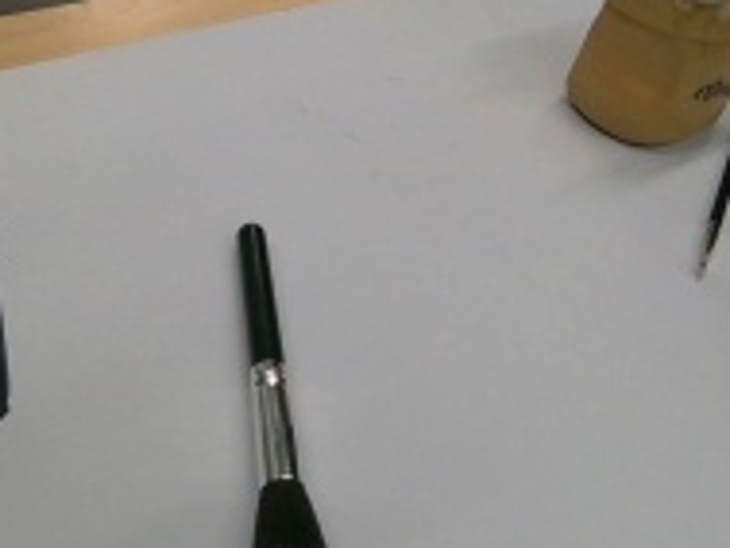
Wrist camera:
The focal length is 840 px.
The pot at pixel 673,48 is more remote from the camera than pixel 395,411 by 106mm.
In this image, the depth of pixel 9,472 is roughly 249mm.
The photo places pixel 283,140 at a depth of 393mm.
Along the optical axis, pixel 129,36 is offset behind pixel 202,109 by 78mm.
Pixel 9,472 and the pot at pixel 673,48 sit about 332mm from each other.
